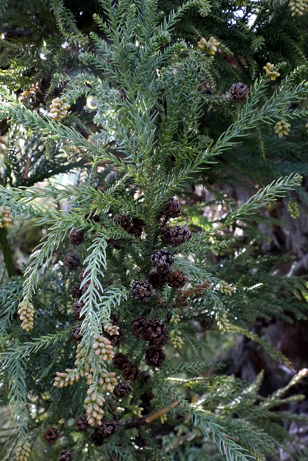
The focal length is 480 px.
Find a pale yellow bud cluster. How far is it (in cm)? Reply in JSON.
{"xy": [94, 405], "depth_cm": 33.1}
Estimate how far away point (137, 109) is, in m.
0.403
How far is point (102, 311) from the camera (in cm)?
36.3
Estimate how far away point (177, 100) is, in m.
0.408
